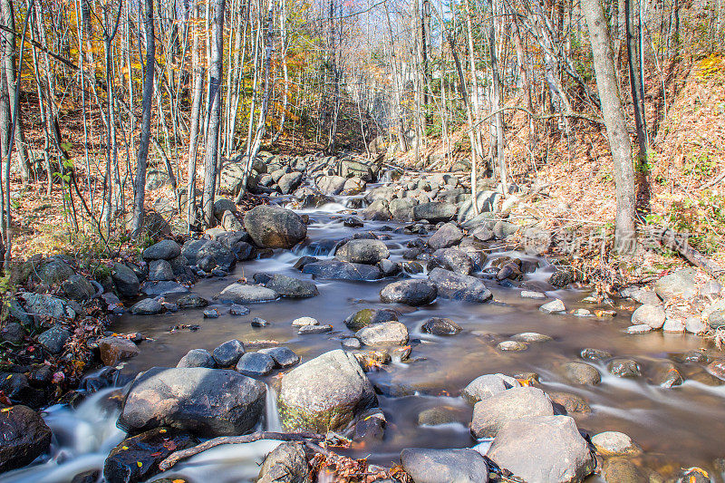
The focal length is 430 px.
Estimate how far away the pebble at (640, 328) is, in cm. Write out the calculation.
Edge pixels: (626, 331), (652, 328)
Real span ≈ 35.9 cm
Apparent span = √((652 − 626)² + (331 − 328)²) = 26 px
Distance from the camera = focal length × real span / apparent span = 430 × 35.9 / 26 = 593.7 cm
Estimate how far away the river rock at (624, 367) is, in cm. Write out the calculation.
Edge pixels: (607, 367), (640, 367)
Real span ≈ 36.8 cm
Apparent span = 640 − 607 = 33 px
Distance from the camera = focal length × real span / apparent span = 430 × 36.8 / 33 = 479.5 cm
